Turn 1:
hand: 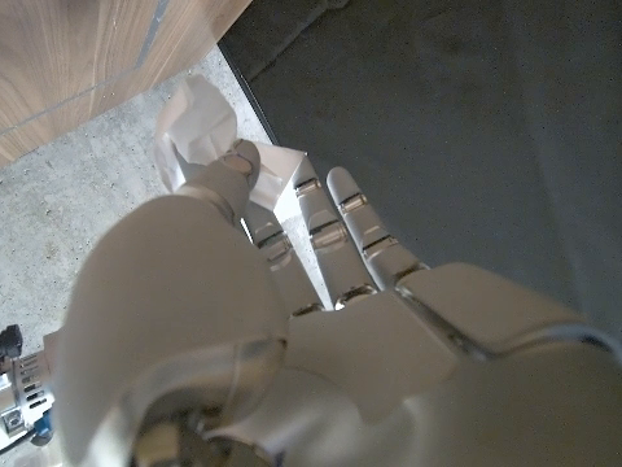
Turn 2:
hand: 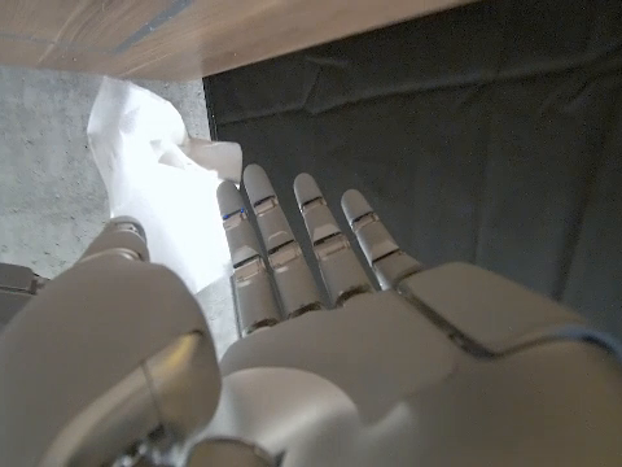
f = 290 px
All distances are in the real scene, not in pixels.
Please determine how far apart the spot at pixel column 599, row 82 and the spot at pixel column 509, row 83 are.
about 3.0 in
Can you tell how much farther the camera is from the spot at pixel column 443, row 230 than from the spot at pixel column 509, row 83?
about 2.8 in
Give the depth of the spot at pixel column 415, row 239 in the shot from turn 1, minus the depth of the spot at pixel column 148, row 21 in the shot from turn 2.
15.0 in
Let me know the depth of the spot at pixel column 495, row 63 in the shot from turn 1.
about 16.9 in
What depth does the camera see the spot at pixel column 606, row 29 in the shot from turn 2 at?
about 13.7 in
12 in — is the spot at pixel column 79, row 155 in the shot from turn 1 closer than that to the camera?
no
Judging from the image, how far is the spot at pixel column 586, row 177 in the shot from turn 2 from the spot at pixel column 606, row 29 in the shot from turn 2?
about 5.3 in
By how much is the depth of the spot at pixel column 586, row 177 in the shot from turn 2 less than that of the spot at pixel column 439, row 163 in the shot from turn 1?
7.9 in
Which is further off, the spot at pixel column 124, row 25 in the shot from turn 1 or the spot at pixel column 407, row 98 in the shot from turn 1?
the spot at pixel column 407, row 98 in the shot from turn 1
